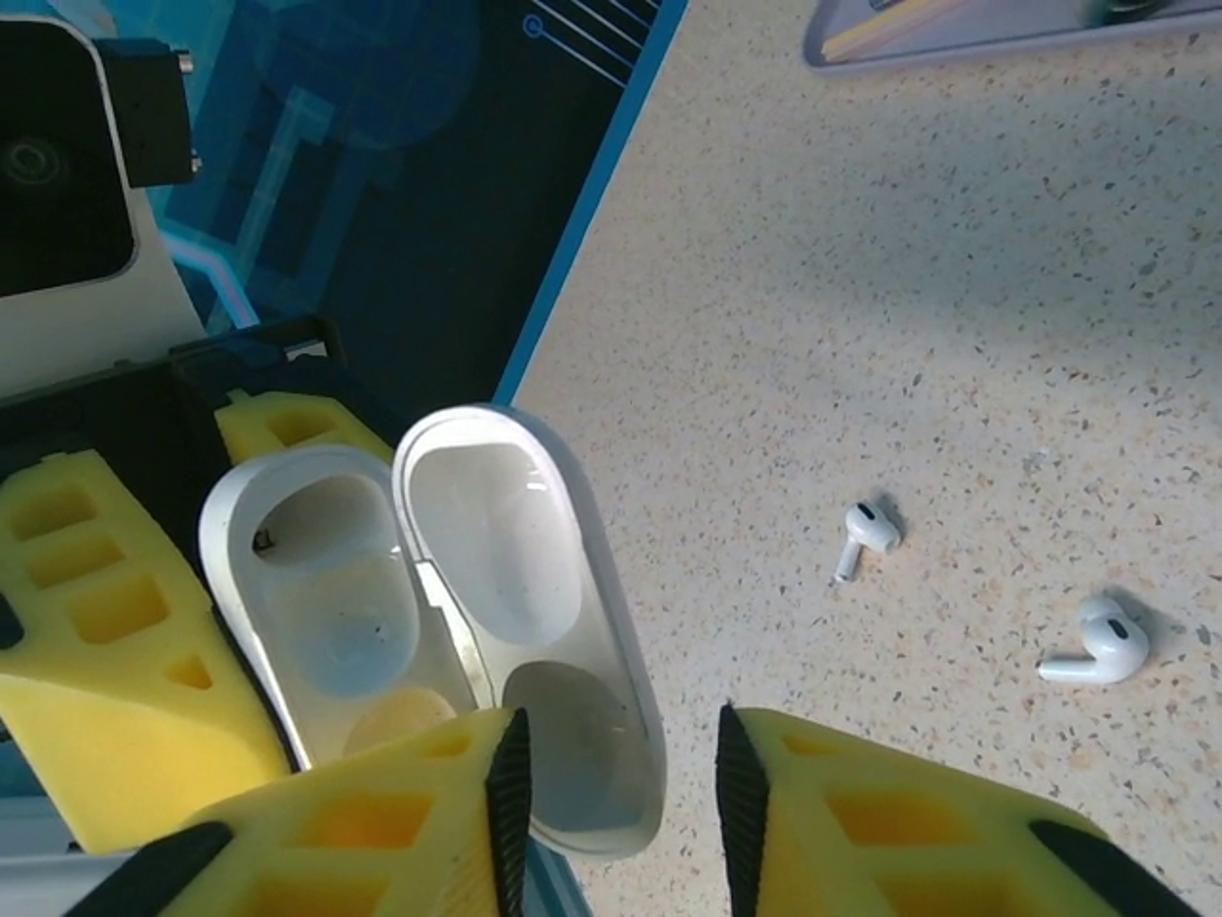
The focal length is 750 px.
* **direct distance the charging case at 413,593–the lid at 493,497:** 22 millimeters
* **physical length of the lid at 493,497:** 60 millimeters
* **lens-to-charging case at 413,593 distance:** 105 millimeters
